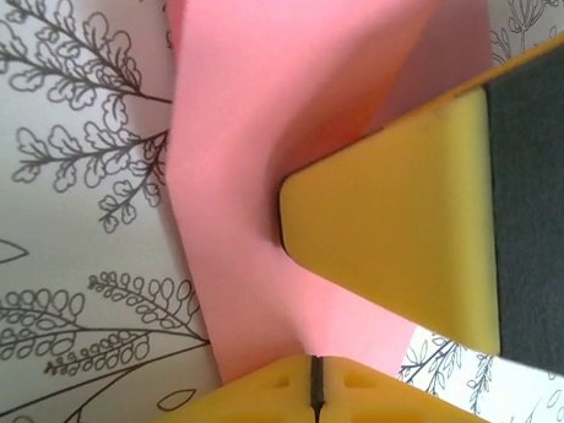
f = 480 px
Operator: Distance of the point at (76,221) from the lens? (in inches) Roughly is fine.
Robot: 3 in
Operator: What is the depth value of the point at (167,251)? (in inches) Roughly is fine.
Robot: 3 in
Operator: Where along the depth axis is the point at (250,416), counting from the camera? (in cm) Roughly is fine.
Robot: 7 cm
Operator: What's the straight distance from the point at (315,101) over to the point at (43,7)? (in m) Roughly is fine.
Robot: 0.05 m
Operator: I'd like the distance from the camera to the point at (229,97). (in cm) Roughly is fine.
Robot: 8 cm
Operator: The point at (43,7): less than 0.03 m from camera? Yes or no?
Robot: No
